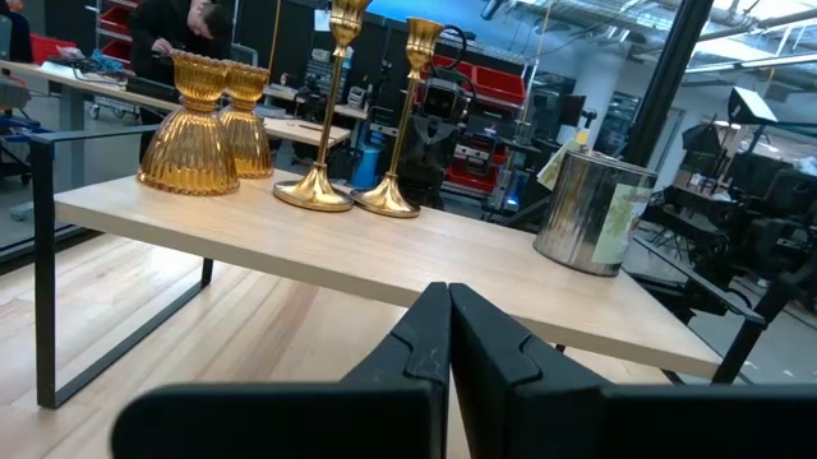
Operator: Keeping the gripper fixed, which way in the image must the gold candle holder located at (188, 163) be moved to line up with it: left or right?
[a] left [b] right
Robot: b
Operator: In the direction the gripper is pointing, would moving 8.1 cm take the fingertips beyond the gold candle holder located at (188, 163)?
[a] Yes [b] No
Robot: b
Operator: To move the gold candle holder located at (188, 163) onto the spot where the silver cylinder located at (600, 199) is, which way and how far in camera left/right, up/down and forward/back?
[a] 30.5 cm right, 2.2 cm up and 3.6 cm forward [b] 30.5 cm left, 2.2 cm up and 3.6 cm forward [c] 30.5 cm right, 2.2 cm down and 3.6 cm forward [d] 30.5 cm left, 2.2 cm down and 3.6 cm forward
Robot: c
